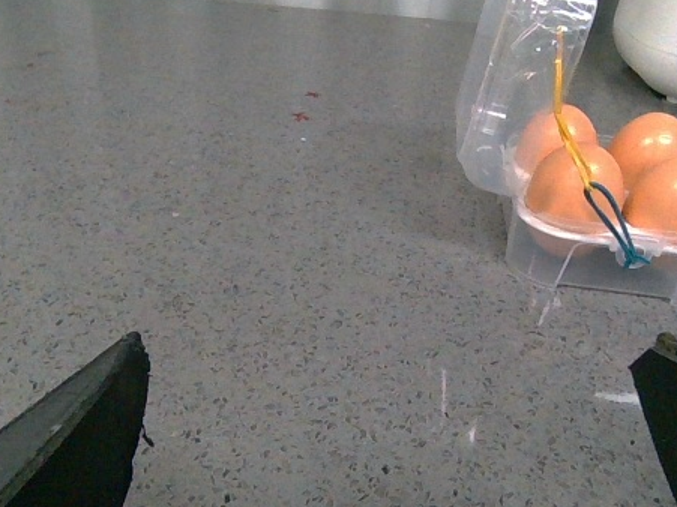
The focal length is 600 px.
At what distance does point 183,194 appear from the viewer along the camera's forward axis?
33.6 centimetres

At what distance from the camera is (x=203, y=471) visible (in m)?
0.19

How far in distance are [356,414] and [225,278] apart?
0.313 ft

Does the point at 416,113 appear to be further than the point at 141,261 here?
Yes

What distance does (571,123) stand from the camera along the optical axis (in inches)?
11.31

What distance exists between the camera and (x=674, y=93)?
0.49m

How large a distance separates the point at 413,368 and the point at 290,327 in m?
0.05

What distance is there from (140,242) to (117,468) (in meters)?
0.22

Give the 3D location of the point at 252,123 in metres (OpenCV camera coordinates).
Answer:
(-0.061, -0.092, 0.423)

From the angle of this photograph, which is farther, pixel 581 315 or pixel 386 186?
pixel 386 186

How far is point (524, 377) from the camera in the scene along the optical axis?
0.23 meters

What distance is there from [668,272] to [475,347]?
9.8 cm

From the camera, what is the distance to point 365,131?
0.42 metres

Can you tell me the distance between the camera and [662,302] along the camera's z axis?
0.28 m

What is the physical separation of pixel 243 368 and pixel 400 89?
0.34 meters

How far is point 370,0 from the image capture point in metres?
0.72

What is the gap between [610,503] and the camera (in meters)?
0.19

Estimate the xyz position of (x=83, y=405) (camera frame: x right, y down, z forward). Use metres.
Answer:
(-0.034, 0.020, 0.080)

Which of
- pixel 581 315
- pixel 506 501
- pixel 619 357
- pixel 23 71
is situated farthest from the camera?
pixel 23 71

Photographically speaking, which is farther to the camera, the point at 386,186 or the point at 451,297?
the point at 386,186

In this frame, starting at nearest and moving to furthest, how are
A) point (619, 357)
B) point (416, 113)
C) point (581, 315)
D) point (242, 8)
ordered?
point (619, 357) → point (581, 315) → point (416, 113) → point (242, 8)

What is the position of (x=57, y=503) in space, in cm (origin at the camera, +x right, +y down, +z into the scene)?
(-3.5, 3.1, 7.4)

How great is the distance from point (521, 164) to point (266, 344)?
0.497 feet
